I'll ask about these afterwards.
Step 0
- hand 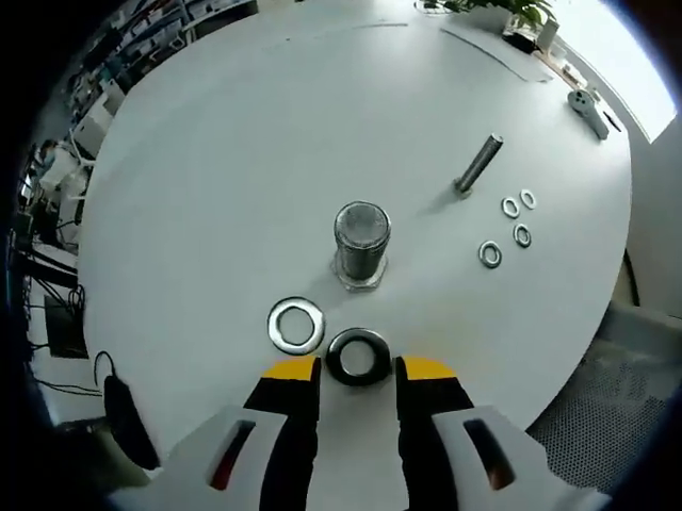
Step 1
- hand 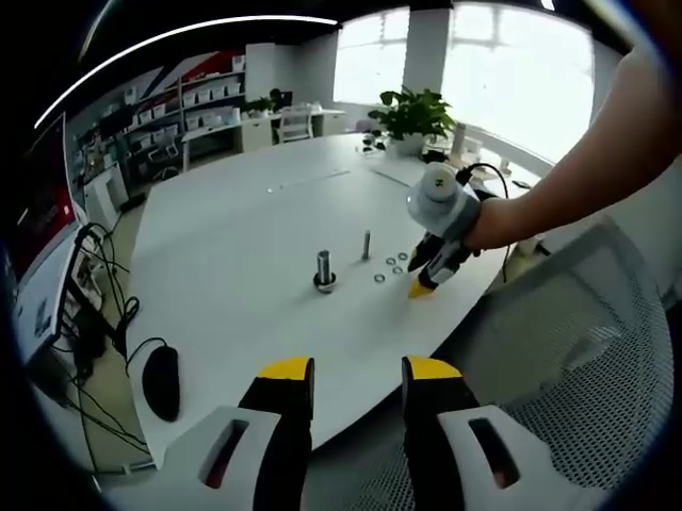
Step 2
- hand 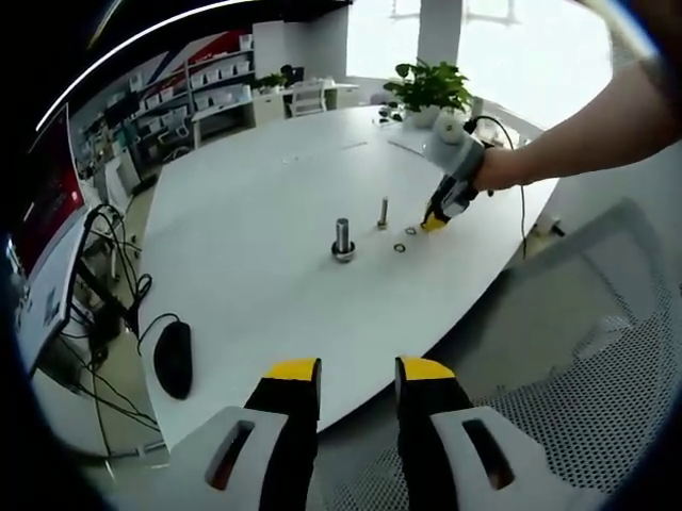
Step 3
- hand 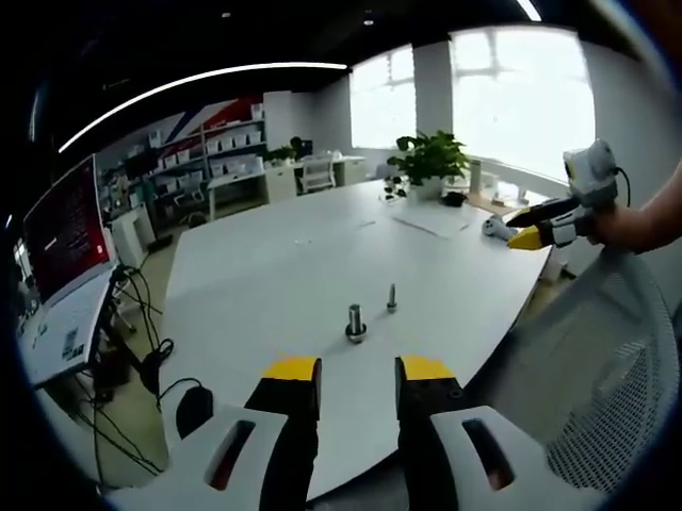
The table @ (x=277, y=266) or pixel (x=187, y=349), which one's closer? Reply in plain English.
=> The nearer one is pixel (x=187, y=349).
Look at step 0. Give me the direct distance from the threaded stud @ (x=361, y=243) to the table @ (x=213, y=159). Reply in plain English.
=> Looks like 17.6 cm.
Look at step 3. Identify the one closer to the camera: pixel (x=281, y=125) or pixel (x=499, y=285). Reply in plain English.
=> Pixel (x=499, y=285).
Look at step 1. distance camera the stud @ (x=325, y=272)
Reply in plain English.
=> Approximately 32.9 cm.
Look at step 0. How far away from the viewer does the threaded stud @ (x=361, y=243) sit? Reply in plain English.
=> It's roughly 7.2 cm from the lens.
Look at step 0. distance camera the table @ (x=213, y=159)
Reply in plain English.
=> Looks like 15.9 cm.
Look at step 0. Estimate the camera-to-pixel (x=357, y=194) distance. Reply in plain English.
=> It's roughly 14.7 cm from the lens.
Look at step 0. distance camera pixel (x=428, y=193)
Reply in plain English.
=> That's 14.7 cm.
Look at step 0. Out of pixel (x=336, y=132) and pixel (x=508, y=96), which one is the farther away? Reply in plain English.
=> Pixel (x=508, y=96).
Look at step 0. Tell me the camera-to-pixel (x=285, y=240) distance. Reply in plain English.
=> I'd estimate 13.9 cm.
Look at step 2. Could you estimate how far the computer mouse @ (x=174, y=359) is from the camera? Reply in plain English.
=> I'd estimate 20.5 cm.
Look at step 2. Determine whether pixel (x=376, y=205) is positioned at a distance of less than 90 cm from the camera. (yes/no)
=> Yes
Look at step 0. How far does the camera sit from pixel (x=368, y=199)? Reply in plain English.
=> Maybe 14.6 cm.
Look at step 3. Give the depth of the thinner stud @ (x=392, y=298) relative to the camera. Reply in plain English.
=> Approximately 40.3 cm.
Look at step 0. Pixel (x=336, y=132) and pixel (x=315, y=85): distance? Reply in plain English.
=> It's about 8.5 cm.
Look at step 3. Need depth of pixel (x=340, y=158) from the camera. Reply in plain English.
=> Somewhere near 356.9 cm.
